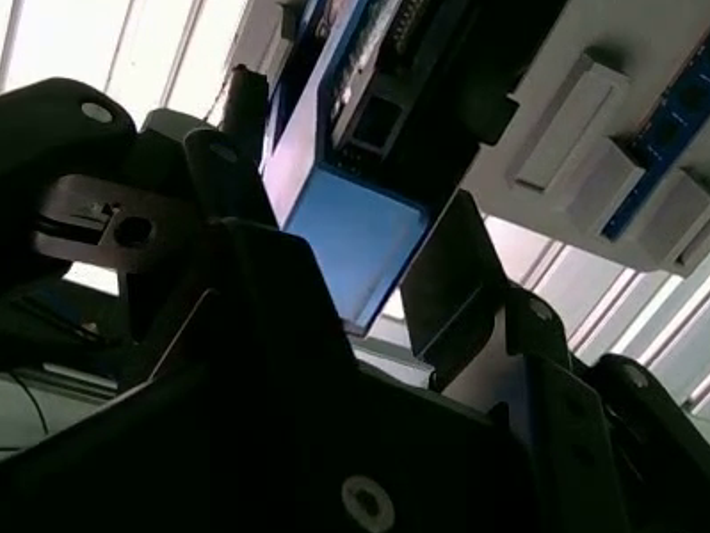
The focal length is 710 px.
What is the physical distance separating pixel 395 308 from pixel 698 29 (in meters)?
0.165

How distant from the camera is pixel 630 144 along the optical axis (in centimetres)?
27.9

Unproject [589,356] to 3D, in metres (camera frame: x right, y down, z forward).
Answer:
(0.113, 0.043, 0.357)

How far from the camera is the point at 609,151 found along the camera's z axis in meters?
0.280

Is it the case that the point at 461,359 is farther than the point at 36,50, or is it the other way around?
the point at 36,50

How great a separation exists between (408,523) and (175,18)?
0.740 ft

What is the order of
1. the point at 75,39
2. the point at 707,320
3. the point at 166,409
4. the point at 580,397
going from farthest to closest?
the point at 707,320
the point at 75,39
the point at 580,397
the point at 166,409

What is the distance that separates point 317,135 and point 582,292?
239 mm

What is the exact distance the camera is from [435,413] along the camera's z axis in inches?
3.55

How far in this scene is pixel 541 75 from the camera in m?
0.262

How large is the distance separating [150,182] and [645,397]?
3.33 inches

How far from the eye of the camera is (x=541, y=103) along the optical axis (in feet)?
0.880

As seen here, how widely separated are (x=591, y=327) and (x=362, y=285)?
0.812 feet

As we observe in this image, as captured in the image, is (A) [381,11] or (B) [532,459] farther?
(A) [381,11]

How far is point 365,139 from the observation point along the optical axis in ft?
0.380

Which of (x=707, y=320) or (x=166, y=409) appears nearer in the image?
(x=166, y=409)

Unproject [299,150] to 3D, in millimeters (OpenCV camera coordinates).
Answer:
(-10, -22, 131)

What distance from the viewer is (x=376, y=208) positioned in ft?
0.389

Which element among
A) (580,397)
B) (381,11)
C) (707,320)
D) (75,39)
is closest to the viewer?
(580,397)

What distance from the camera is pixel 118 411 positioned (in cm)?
7.0

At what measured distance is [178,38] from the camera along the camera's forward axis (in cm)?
25.2

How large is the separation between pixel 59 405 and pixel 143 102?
1.128 m

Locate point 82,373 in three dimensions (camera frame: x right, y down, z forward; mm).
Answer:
(-447, 177, 1136)
